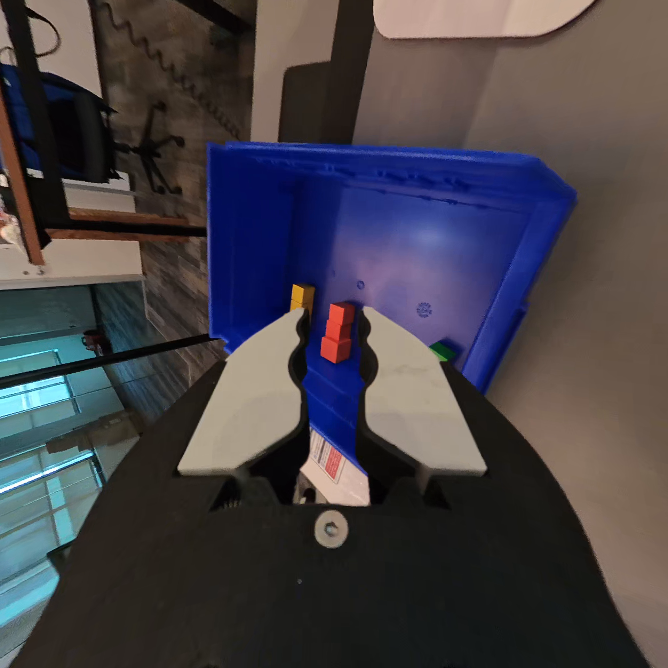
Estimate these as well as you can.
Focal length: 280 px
how far away is the spot at pixel (x=219, y=273) from the camera in this shot
Answer in meters. No need to be exact.
Answer:
0.33
how far away is the spot at pixel (x=128, y=477) from the camera in this shot
Answer in meters. No need to be exact.
Answer:
0.06
how far away is the spot at pixel (x=614, y=303) from the camera in this shot
Answer in meters. No need to be exact.
Answer:
0.18
how far away is the spot at pixel (x=457, y=594) from the camera in this shot
Answer in meters. No need to be exact.
Answer:
0.04
how far away is the spot at pixel (x=312, y=394) from the camera in this shot
Answer in meters. No need to be exact.
Answer:
0.28
how far away is the spot at pixel (x=610, y=25) from the camera in this shot
Answer in meters. No need to be exact.
Answer:
0.16
